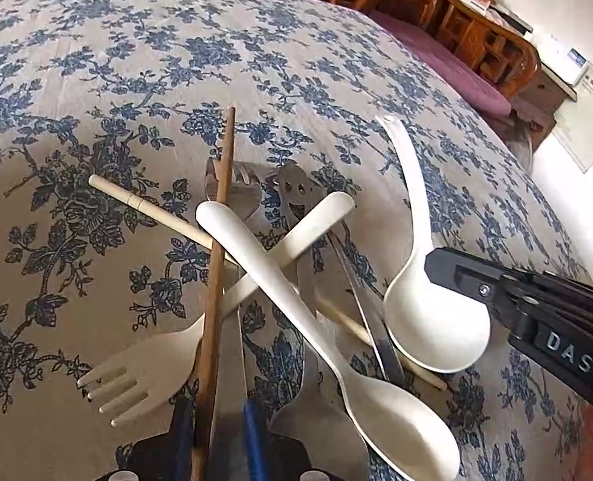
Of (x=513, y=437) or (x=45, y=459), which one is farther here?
(x=513, y=437)

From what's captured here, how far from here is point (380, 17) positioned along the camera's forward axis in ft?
3.518

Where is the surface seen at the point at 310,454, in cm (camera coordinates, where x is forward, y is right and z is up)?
(12.2, 0.8, -7.6)

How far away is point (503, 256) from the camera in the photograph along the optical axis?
0.859ft

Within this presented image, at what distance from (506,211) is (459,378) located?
19.6 centimetres

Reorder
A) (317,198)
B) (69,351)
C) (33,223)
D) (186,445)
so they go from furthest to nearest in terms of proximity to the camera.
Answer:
(317,198) > (33,223) > (69,351) > (186,445)

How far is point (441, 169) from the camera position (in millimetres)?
301

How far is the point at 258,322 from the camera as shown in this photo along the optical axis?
154 millimetres

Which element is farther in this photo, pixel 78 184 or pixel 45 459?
pixel 78 184

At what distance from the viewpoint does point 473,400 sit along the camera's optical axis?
0.563ft

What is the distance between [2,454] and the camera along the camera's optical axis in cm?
8.4

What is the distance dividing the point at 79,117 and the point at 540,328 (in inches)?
10.13

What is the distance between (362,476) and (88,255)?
14.5 cm

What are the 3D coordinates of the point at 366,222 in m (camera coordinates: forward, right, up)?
(0.218, 0.041, 0.011)

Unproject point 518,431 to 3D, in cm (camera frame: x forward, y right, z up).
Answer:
(17.2, 13.5, -9.8)

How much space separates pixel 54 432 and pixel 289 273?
0.391ft

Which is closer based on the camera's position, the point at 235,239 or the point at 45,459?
the point at 45,459

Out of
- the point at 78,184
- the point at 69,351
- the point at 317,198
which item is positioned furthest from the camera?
the point at 317,198

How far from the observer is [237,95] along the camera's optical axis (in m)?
0.260

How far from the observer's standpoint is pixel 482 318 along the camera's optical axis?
0.565 ft

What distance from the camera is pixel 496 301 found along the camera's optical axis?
0.145 meters

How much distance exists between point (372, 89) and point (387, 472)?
0.330m

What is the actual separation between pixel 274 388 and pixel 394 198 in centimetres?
15.4
